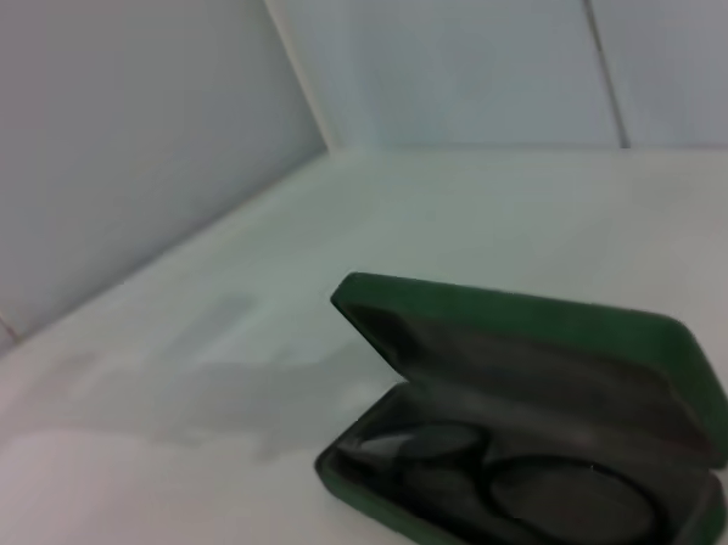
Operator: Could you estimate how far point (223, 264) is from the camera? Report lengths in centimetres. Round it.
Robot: It's 63 centimetres away.
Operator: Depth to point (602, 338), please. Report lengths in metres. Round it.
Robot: The camera is 0.23 metres from point (602, 338).
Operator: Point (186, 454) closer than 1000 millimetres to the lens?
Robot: yes
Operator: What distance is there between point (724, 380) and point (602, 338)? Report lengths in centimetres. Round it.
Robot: ~10 centimetres
